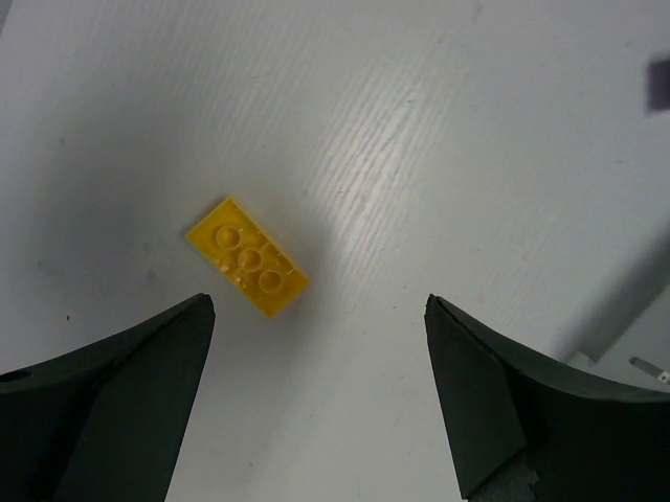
Prompt: The long yellow lego: nearer than 10 cm to the end effector's fingertips? (yes/no)
Response: yes

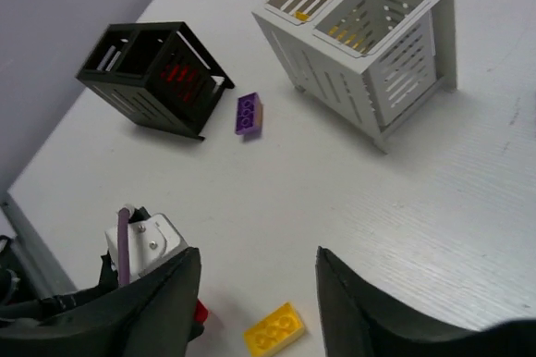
Prompt: The white container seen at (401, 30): nearer than 20 cm to the end effector's fingertips? (yes/no)
Response: no

